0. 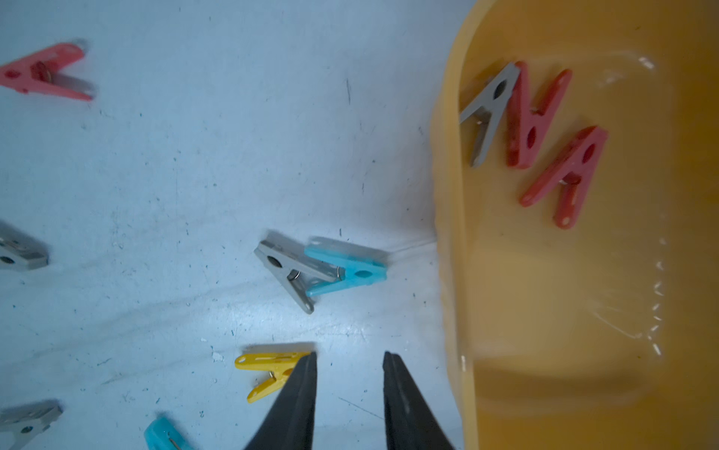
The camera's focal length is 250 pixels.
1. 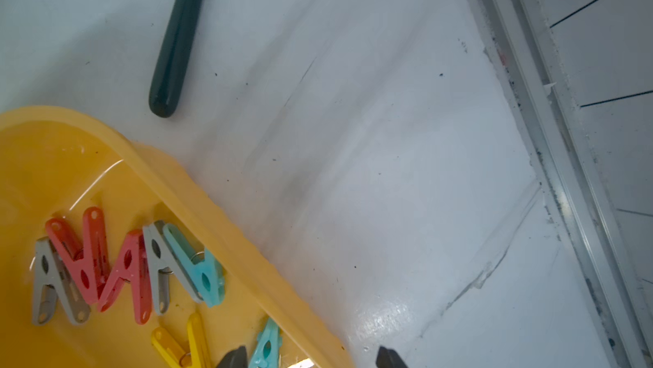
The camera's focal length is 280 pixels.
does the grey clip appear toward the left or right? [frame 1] left
